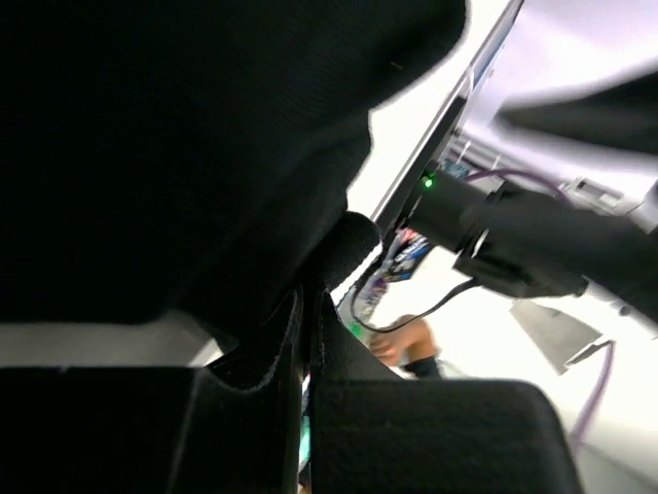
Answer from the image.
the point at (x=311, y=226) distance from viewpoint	13.5 centimeters
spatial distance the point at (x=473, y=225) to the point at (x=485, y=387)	32.2 centimeters
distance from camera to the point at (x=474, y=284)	34.8 centimeters
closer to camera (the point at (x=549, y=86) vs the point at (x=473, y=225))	The point at (x=473, y=225)
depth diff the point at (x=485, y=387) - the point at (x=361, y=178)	-17.9 centimeters
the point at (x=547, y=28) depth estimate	47.3 centimeters
